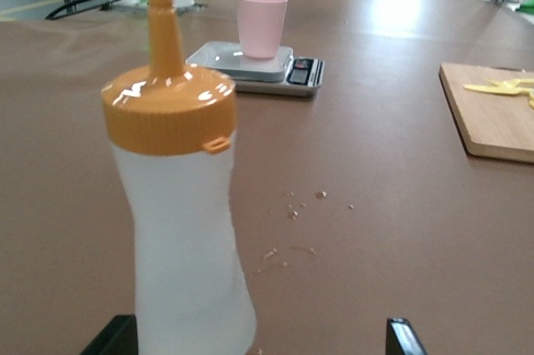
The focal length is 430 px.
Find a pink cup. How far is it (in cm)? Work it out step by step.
Pixel: (260, 10)
Opposite edges: (238, 25), (283, 25)
Span in the image = 283 − 238 = 45 px
Actual span ≈ 6.5 cm
Depth = focal length × actual span ÷ span in the image = 430 × 6.5 ÷ 45 = 62.1 cm
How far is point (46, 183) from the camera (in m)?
0.388
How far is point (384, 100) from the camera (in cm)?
61.6
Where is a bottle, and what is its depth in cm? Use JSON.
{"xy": [170, 110], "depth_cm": 15.0}
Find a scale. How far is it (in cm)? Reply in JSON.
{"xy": [284, 73], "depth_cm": 61.0}
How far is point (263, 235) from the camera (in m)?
0.340
